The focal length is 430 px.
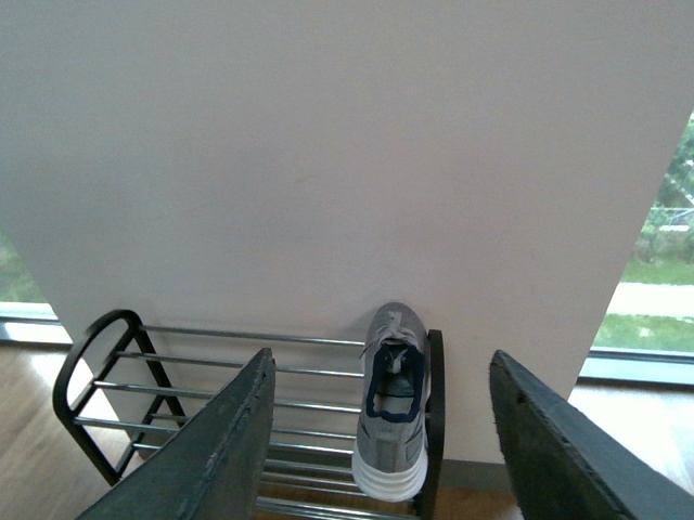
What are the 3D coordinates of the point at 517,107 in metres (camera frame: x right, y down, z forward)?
(0.178, -0.165, 0.450)

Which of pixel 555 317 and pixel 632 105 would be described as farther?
pixel 555 317

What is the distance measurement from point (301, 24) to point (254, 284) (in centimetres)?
35.6

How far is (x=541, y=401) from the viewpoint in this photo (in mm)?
79

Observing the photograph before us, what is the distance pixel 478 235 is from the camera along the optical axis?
0.55 metres

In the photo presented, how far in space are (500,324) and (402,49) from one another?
1.300 ft

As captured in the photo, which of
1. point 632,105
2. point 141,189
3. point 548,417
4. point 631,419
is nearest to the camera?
point 548,417

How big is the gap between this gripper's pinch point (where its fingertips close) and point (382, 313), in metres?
0.50

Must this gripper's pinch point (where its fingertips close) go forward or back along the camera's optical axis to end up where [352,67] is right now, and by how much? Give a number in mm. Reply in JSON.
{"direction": "forward", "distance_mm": 347}

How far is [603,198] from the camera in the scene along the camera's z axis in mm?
494

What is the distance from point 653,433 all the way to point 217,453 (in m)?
1.30

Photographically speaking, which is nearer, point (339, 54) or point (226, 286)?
point (339, 54)

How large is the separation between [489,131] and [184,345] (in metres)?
0.59

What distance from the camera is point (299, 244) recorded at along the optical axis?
0.59 metres

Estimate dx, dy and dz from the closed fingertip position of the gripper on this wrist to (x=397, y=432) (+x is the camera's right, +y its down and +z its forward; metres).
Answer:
(0.040, 0.137, 0.309)

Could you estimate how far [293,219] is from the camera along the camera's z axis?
56.7 cm

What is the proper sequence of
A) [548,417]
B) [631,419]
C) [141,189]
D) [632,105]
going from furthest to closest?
[631,419], [141,189], [632,105], [548,417]

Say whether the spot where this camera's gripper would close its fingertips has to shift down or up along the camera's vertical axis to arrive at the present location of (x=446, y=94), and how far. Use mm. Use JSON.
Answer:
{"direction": "up", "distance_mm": 201}

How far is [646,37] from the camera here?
1.302 ft

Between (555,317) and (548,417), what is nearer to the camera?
(548,417)

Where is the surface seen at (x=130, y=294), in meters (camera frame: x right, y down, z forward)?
(-0.351, 0.047, 0.695)

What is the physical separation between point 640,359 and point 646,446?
28.4 cm

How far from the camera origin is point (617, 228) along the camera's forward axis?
51.3 centimetres

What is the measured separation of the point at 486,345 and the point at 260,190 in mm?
400

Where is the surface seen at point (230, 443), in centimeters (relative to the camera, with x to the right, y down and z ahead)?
(-1.9, 2.9, 7.0)

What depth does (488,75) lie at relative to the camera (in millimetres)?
435

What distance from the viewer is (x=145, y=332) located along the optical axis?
0.70m
